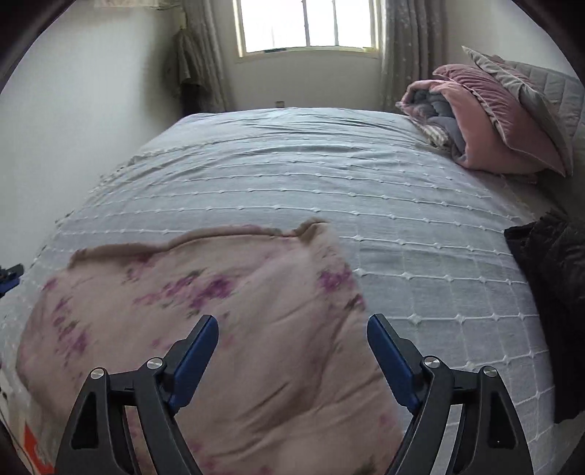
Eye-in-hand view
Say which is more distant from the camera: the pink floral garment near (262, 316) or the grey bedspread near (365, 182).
grey bedspread
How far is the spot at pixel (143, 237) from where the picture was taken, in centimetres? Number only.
40.7
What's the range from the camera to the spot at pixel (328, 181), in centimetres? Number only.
50.2
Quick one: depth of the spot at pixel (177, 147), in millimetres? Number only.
832
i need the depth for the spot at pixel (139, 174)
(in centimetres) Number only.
68.3
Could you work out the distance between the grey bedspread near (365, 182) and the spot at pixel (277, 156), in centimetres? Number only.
27.5
